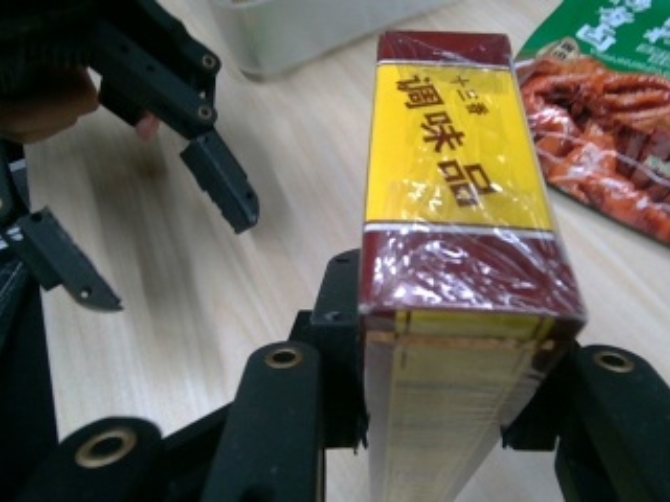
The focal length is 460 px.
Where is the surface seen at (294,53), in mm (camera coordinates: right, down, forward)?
(-24, -119, 276)

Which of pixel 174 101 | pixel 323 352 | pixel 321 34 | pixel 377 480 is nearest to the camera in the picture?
pixel 323 352

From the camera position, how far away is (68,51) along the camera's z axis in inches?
6.63

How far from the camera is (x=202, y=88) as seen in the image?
191mm

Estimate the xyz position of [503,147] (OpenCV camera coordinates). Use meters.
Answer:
(0.025, -0.015, 0.066)

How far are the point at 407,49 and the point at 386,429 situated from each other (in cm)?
6.7

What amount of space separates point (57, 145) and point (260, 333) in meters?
0.186

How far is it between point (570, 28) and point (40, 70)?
277mm

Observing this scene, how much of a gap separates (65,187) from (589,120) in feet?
0.913

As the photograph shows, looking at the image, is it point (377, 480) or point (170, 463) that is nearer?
point (170, 463)

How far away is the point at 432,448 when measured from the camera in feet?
0.266

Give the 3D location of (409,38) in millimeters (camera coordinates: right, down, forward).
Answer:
(14, -40, 83)

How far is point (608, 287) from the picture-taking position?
6.99 inches

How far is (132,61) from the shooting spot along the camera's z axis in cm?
17.2

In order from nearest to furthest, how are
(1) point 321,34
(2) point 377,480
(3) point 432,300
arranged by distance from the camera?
1. (3) point 432,300
2. (2) point 377,480
3. (1) point 321,34

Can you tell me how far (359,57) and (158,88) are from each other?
0.505ft

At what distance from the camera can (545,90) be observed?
0.765ft

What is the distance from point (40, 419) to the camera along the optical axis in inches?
10.03

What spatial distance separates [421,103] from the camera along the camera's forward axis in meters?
0.073

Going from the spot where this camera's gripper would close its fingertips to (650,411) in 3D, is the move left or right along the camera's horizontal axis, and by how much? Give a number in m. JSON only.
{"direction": "right", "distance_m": 0.022}

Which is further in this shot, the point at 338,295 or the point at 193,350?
the point at 193,350

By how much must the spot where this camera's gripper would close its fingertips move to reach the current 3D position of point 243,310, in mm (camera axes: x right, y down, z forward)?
(-57, 19, 88)

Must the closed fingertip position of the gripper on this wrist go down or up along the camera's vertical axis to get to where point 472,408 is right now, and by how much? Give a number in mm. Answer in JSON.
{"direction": "down", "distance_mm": 18}

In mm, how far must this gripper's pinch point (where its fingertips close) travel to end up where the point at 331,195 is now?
124

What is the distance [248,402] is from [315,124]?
0.218m

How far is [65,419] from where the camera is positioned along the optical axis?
184mm

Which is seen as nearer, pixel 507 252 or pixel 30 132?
pixel 507 252
